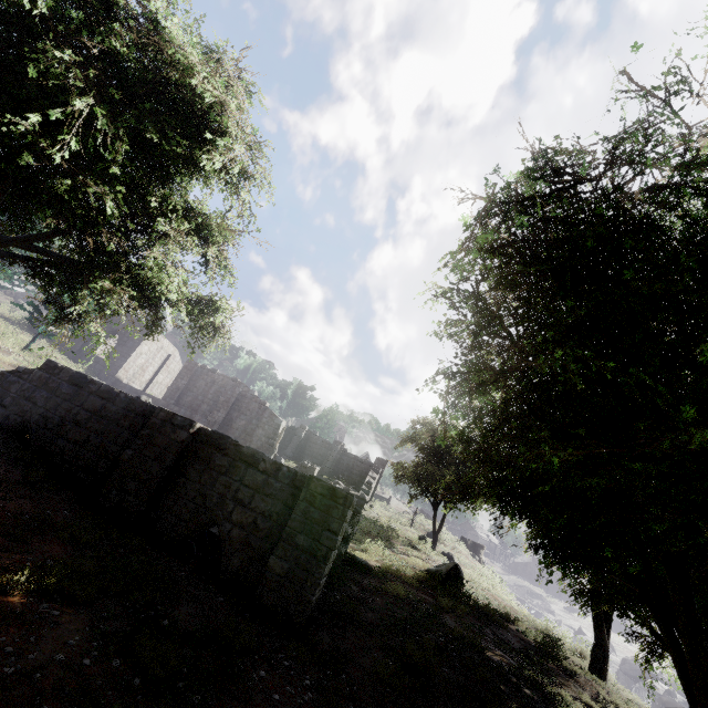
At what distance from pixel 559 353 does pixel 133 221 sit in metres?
9.07

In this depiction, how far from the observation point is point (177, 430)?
395 inches

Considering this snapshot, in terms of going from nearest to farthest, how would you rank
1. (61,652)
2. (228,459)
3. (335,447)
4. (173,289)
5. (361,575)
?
(61,652) < (173,289) < (228,459) < (361,575) < (335,447)

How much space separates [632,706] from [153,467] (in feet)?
52.5

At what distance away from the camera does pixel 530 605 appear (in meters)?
61.3

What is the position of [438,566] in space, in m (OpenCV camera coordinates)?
(3.77, 9.49, 15.78)

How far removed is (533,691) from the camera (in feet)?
27.5

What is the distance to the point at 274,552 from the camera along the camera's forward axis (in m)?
8.58

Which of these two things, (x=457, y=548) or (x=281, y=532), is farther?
(x=457, y=548)

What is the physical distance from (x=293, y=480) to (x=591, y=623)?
8009cm

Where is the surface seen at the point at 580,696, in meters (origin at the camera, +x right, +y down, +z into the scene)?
(6.39, 9.67, 10.00)

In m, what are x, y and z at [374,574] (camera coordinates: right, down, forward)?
(0.76, 8.15, 13.08)

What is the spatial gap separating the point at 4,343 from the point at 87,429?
15131 millimetres

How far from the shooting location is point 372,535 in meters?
19.6

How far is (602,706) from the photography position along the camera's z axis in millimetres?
10117

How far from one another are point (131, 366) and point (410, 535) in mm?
29189

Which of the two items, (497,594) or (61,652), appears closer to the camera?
(61,652)

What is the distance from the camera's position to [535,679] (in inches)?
356

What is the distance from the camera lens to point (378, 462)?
124 ft

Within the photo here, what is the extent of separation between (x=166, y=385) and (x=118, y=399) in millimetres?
33105

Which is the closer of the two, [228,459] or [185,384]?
[228,459]

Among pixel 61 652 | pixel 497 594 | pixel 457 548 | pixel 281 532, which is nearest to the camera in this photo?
pixel 61 652

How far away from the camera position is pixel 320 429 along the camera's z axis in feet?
186
